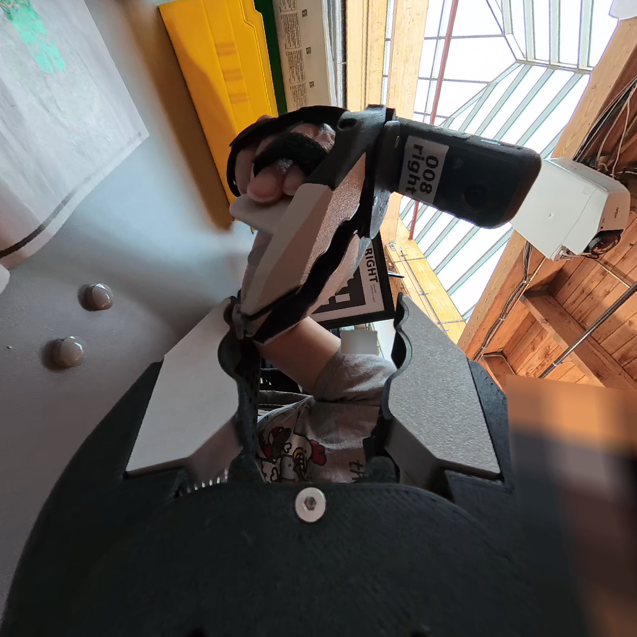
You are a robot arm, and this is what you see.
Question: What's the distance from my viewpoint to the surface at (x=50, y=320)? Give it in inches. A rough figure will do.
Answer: 5 in

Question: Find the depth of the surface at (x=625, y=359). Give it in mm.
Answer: 2377 mm

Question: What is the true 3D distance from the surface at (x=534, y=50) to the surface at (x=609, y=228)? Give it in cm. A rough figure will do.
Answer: 550 cm

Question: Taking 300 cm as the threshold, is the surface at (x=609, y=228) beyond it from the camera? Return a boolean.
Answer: False

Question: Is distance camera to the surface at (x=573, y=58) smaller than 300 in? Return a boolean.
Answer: True

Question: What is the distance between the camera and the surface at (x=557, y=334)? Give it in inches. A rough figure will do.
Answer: 106 in

